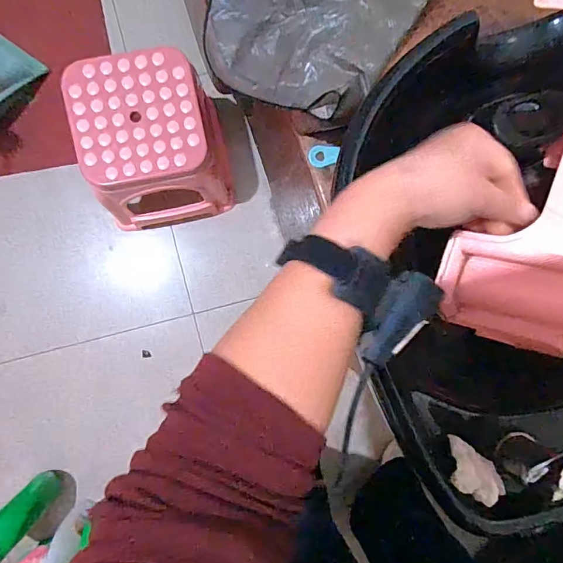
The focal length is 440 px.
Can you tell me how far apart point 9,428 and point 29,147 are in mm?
845

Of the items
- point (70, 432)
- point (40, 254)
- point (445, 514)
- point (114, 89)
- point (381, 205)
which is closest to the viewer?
point (381, 205)

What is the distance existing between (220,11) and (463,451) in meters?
0.63

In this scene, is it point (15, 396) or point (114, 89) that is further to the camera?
point (15, 396)

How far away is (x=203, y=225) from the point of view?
3.992 ft

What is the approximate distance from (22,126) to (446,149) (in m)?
1.24

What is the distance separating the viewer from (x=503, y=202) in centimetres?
30.9

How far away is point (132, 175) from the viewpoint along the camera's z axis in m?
0.86

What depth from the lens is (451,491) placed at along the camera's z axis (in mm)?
430

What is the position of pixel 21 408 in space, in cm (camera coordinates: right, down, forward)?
(-81.2, 39.7, 138.9)

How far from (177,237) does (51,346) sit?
53.3cm

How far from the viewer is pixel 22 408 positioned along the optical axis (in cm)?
139.2

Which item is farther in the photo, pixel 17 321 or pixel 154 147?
pixel 17 321

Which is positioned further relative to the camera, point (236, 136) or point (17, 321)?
point (17, 321)

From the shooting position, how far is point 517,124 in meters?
0.52

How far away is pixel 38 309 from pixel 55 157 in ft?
1.45

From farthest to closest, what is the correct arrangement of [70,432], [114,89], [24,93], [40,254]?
[70,432] → [40,254] → [24,93] → [114,89]

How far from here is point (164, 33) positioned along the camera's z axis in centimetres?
123.4

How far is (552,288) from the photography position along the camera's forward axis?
337mm

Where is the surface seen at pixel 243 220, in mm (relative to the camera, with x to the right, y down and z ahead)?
(-106, -172, 1253)

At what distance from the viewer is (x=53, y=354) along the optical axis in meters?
1.37

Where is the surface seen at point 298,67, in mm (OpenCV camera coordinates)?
(21, -264, 549)

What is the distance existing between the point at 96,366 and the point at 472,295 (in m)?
1.34
